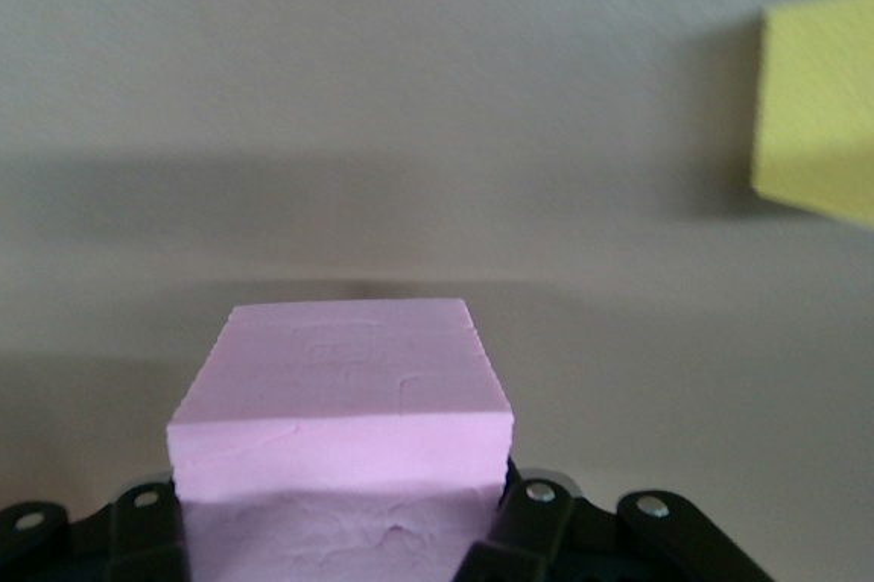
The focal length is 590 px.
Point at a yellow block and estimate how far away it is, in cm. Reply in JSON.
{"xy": [815, 129], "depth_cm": 16.1}
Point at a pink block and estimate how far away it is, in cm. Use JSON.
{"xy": [342, 429], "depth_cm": 10.3}
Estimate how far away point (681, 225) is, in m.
0.20
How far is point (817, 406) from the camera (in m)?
0.21
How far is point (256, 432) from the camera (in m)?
0.10
